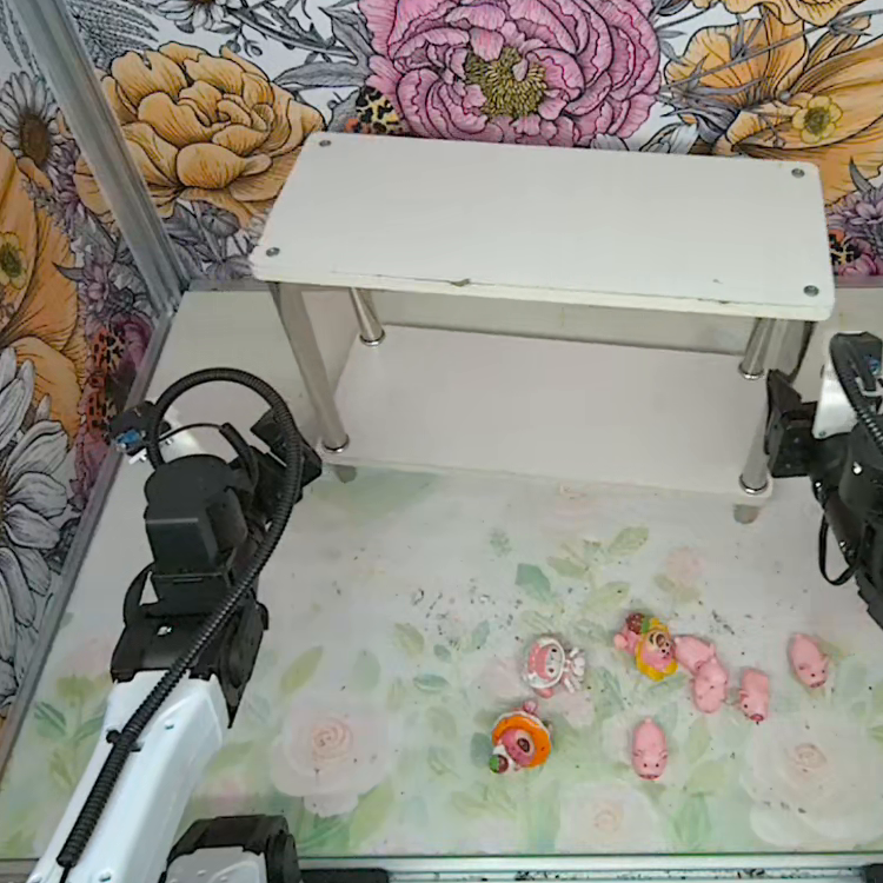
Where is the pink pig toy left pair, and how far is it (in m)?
(709, 682), 0.853 m
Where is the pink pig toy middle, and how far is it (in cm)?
(756, 686), 87.7 cm
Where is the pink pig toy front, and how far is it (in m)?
(650, 749), 0.823 m
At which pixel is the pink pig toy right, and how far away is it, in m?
(807, 658), 0.883 m
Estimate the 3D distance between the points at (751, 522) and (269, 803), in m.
0.56
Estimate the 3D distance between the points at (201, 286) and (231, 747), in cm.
64.8
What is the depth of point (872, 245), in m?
1.24
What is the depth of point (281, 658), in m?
0.90
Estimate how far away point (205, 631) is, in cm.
55.0
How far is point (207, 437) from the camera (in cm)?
106.0
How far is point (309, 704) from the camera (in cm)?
87.3
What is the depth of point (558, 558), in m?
0.97
